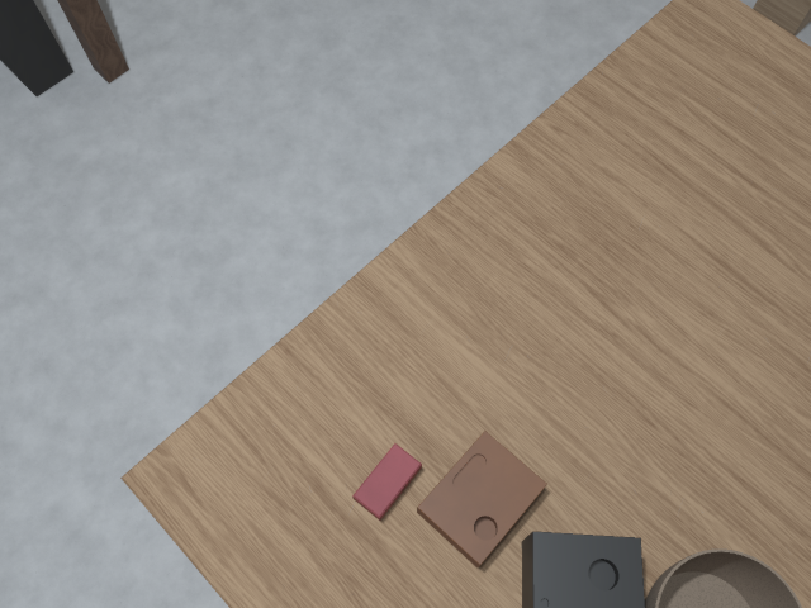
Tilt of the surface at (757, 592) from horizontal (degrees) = 79
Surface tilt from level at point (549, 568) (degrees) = 0
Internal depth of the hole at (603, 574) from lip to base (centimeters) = 1.2
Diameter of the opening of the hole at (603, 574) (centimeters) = 2.4
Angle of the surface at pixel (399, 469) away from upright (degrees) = 90
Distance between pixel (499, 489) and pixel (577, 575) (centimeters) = 9.8
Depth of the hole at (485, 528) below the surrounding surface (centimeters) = 1.3
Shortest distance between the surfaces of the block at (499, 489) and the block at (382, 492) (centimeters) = 2.1
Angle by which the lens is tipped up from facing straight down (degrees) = 24
